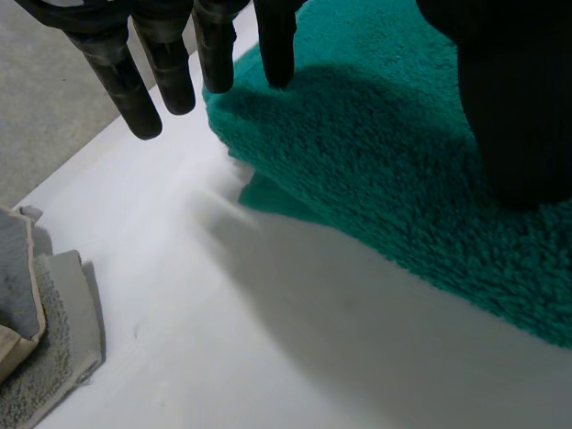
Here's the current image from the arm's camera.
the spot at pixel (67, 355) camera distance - 18 cm
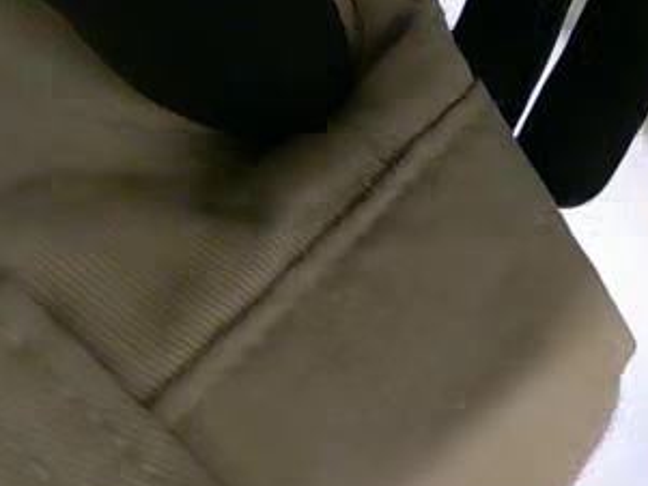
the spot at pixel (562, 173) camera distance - 14 cm
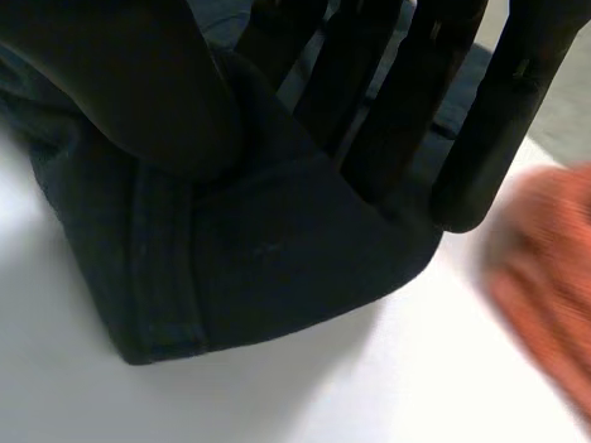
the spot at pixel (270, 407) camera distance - 13 cm
